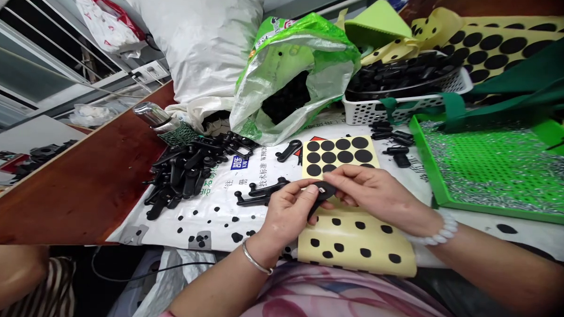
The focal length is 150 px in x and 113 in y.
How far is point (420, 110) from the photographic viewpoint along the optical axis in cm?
34.7

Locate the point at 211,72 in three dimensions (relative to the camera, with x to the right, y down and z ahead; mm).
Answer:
(-215, -349, 402)

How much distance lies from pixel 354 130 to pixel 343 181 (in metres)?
0.26

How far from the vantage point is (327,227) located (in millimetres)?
251

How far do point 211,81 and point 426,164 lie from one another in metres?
0.59

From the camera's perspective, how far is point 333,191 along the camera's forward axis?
0.703 ft

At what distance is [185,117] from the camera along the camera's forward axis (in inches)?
16.10

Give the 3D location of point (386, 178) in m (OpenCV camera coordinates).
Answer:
(0.116, 0.029, 0.190)

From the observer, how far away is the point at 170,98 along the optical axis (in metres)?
0.49

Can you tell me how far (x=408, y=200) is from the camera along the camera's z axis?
0.17 meters

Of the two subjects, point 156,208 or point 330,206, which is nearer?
point 330,206

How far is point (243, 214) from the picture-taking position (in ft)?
0.98

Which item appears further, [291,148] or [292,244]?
[291,148]

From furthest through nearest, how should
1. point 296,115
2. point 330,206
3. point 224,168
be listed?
point 224,168 → point 296,115 → point 330,206

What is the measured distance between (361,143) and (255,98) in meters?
0.26

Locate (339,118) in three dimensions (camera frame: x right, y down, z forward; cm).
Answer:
(16.1, -15.6, 45.4)

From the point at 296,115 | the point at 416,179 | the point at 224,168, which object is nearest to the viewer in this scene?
the point at 416,179

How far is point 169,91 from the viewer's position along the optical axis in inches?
19.42

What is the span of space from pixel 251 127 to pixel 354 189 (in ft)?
0.97

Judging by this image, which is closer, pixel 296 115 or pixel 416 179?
pixel 416 179

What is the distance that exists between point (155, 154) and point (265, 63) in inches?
18.28

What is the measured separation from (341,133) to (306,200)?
28.7cm

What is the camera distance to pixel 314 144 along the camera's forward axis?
1.259ft
